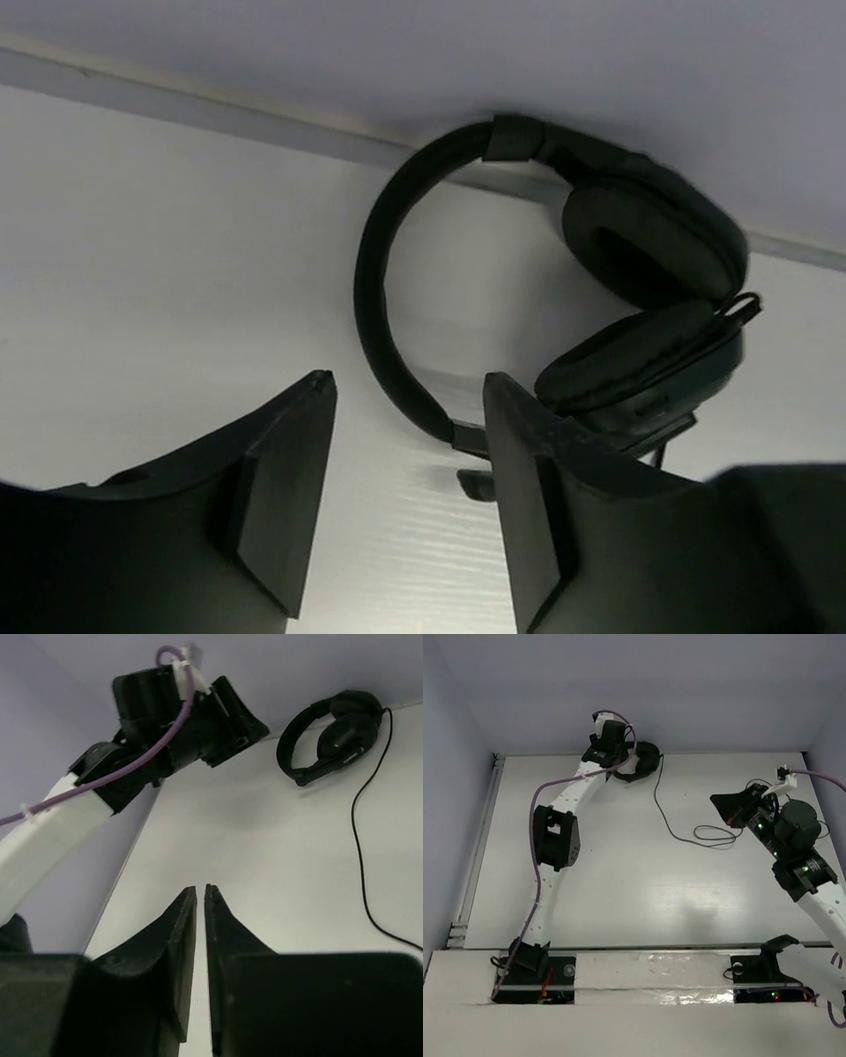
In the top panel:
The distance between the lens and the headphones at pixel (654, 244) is 22.0 cm.
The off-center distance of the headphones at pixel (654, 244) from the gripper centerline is 10.4 cm right.
